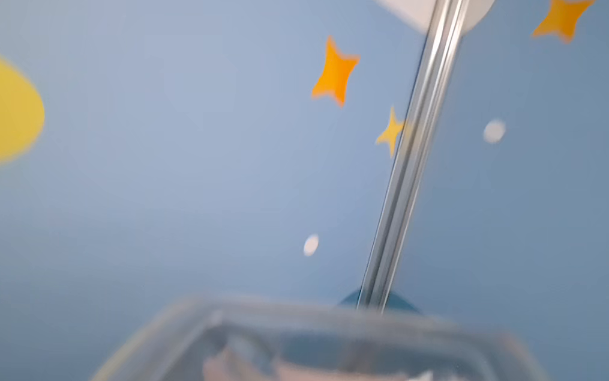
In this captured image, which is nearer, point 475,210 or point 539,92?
point 539,92

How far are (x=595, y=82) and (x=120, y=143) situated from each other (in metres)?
0.49

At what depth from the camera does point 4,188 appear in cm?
27.0

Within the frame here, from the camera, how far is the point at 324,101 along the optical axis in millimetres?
452

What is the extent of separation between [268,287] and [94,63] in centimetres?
27.7

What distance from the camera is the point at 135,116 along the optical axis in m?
0.32

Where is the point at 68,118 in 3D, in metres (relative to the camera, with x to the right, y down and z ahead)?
(-0.154, -0.041, 0.286)

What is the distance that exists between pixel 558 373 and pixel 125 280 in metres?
0.50

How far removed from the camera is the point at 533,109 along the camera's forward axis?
490mm

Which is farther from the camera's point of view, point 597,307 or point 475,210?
point 475,210

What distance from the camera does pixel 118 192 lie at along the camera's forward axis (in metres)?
0.32

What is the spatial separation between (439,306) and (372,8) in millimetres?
377

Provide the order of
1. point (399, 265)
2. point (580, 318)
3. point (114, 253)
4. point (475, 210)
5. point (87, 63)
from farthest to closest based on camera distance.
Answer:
1. point (399, 265)
2. point (475, 210)
3. point (580, 318)
4. point (114, 253)
5. point (87, 63)

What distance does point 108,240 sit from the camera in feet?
1.07

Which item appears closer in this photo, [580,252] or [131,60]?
[131,60]

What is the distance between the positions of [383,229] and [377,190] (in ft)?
0.20

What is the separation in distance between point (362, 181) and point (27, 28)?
0.38 m

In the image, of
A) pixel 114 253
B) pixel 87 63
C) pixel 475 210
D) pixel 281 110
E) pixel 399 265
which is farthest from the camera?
pixel 399 265

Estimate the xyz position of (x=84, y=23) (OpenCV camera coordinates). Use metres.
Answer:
(-0.137, -0.094, 0.280)

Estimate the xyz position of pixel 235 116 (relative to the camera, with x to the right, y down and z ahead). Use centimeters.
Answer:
(-6.1, -5.7, 37.8)

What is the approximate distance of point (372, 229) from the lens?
596 mm

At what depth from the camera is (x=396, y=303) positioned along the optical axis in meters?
0.61

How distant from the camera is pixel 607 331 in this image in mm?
428
